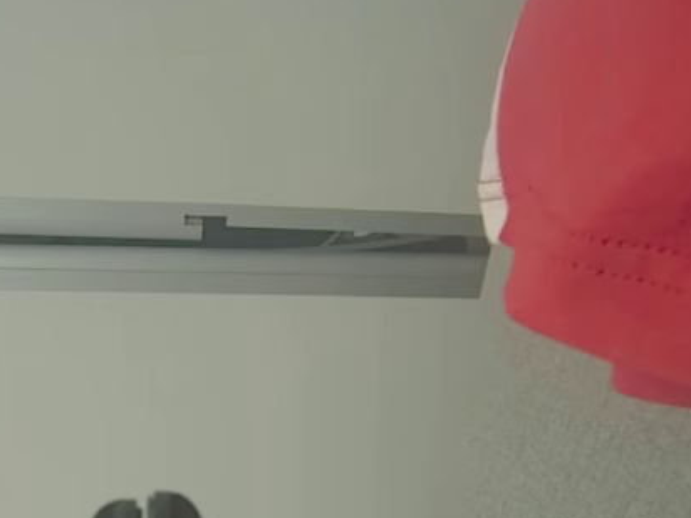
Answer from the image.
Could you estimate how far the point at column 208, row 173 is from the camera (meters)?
Approx. 0.704 m
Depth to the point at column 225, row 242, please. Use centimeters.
Approx. 72.3 cm
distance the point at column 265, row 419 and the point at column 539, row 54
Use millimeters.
Approx. 599 mm
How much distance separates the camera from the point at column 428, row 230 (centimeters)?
Approx. 75.4 cm
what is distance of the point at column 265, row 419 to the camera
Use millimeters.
Approx. 763 mm
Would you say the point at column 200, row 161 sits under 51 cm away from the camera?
No
